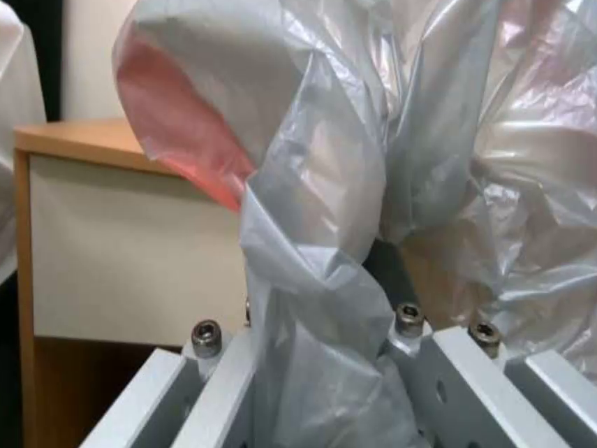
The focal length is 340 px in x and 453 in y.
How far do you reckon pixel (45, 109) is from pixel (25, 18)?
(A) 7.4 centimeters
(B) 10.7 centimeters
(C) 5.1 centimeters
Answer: B
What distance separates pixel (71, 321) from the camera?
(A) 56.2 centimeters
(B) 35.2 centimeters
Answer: B
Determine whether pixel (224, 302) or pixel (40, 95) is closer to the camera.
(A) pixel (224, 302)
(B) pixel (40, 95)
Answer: A
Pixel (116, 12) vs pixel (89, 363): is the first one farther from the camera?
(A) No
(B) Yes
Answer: B
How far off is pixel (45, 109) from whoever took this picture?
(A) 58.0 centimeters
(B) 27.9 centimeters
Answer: A
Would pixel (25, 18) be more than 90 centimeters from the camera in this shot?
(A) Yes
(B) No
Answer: B
